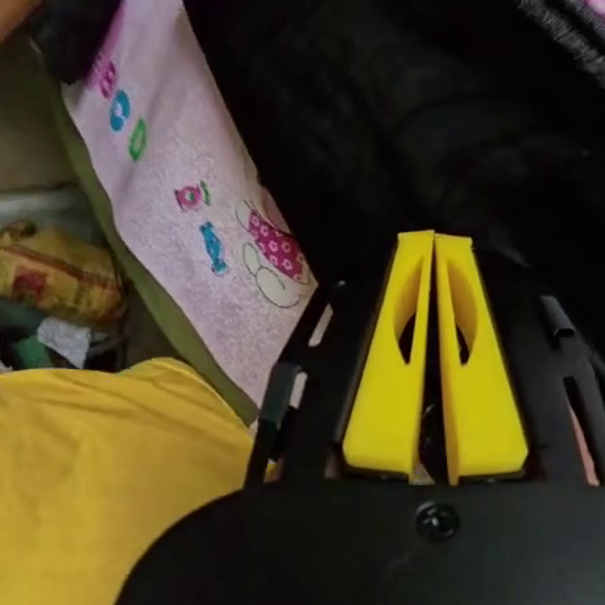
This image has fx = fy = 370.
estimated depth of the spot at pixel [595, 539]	3.7 cm
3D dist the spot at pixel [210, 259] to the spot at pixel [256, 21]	21.1 cm
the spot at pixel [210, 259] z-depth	35.7 cm
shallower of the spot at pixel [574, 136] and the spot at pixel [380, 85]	The spot at pixel [574, 136]
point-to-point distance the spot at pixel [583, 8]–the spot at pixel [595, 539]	23.1 cm
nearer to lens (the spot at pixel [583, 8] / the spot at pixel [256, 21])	The spot at pixel [583, 8]
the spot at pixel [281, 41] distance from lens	24.1 cm
